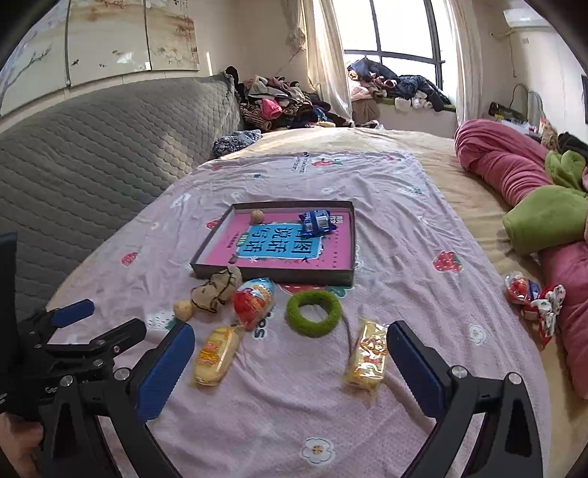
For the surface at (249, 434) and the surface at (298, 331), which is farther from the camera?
The surface at (298, 331).

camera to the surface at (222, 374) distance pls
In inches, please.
Around 9.3 inches.

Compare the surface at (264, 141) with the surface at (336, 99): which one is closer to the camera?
The surface at (264, 141).

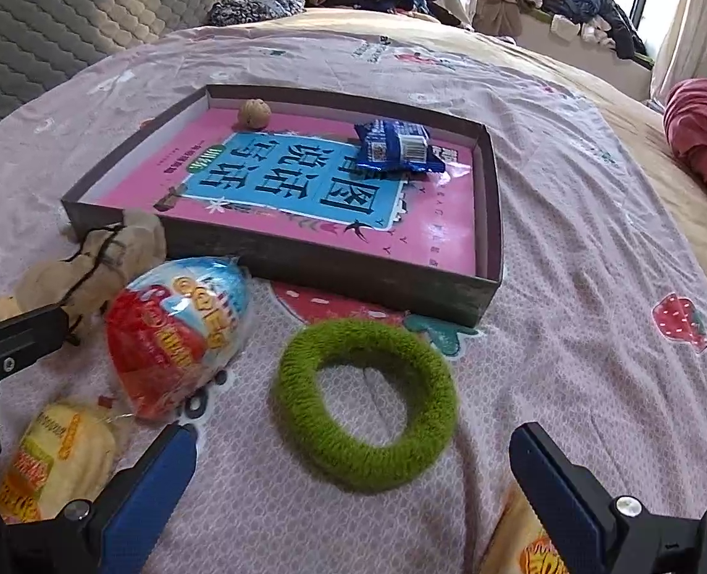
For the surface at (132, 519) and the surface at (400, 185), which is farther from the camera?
The surface at (400, 185).

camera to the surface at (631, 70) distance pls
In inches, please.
Around 71.4 inches.

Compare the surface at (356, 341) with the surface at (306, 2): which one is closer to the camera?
The surface at (356, 341).

